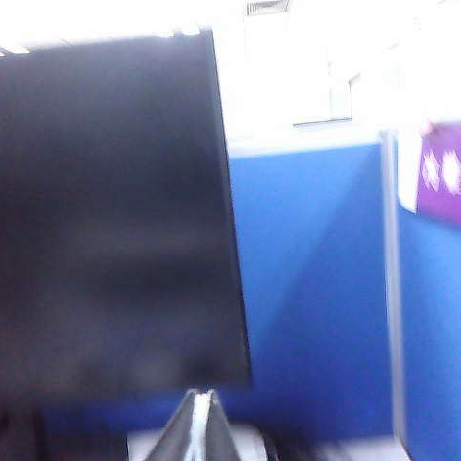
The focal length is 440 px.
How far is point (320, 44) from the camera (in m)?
2.852
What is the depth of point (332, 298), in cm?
61.6
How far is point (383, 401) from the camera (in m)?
0.643
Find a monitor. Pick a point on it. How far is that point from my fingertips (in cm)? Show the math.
Where the fingertips would meet: at (201, 399), depth ≈ 9.6 cm
Monitor: at (84, 220), depth ≈ 44.8 cm
Ahead = object depth - fingertip depth = 44.8 - 9.6 = 35.2 cm
Right of the fingertips ≈ -15.2 cm
Down from the fingertips ≈ -4.6 cm
Distance = √(ahead² + right² + down²) = √(35.2² + (-15.2)² + (-4.6)²) = 38.6 cm
